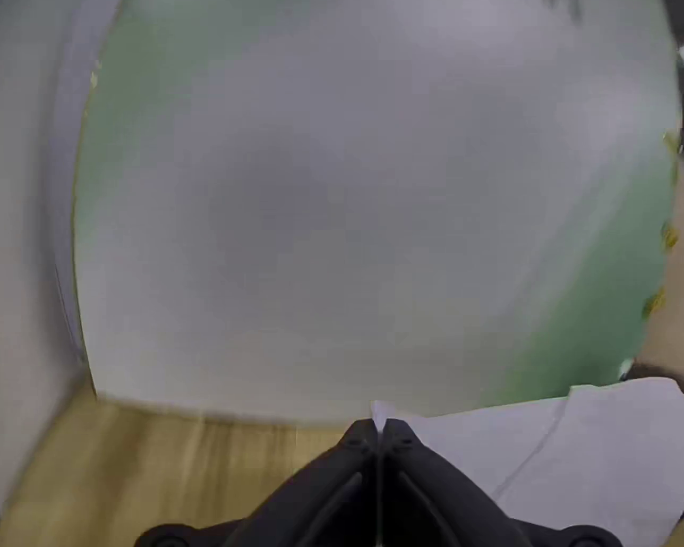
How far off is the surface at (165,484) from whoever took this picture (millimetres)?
274
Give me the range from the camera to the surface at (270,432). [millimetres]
396
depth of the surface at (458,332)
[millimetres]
413
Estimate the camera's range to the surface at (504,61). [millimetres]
325
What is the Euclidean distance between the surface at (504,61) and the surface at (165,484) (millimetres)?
725
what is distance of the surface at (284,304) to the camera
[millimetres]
372
